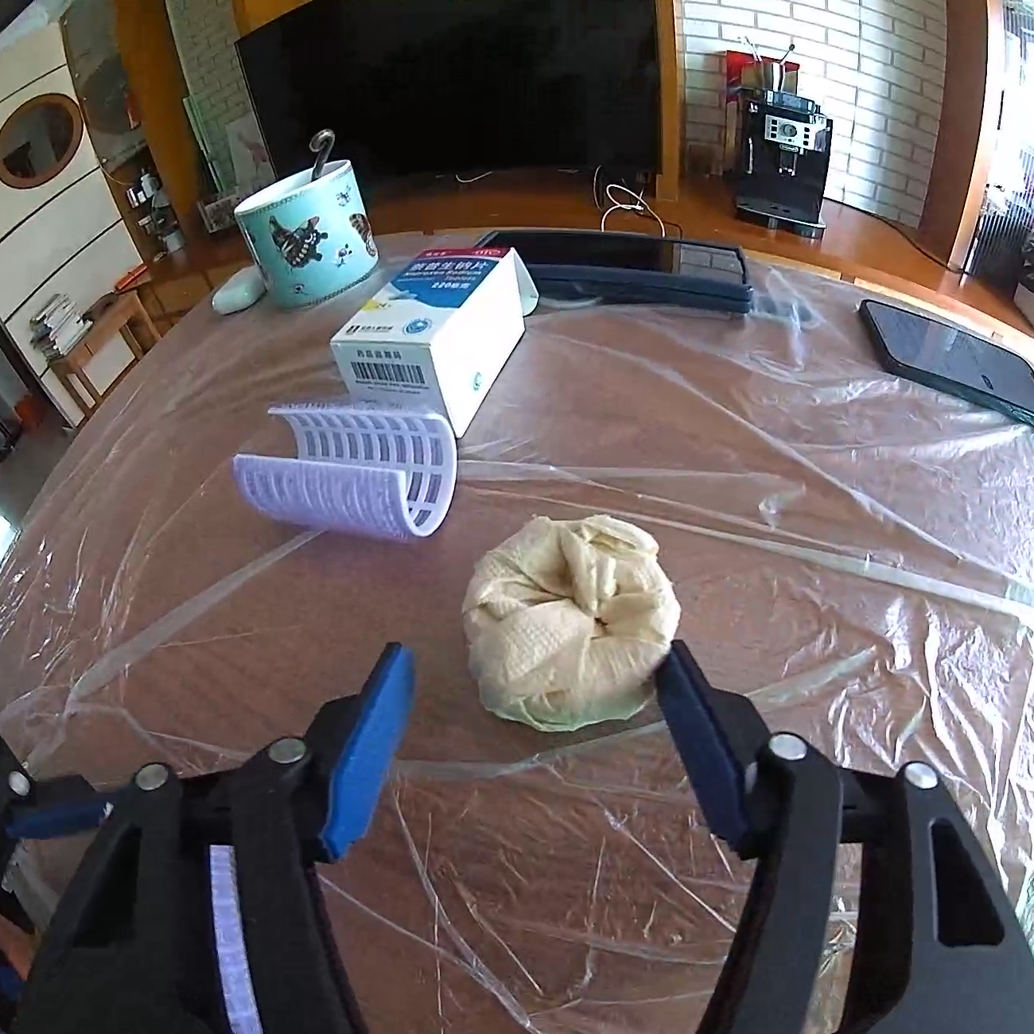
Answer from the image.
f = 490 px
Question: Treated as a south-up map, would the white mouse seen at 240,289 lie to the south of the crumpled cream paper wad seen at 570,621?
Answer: Yes.

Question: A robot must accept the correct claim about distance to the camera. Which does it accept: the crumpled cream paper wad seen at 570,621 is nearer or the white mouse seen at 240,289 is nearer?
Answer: The crumpled cream paper wad is nearer.

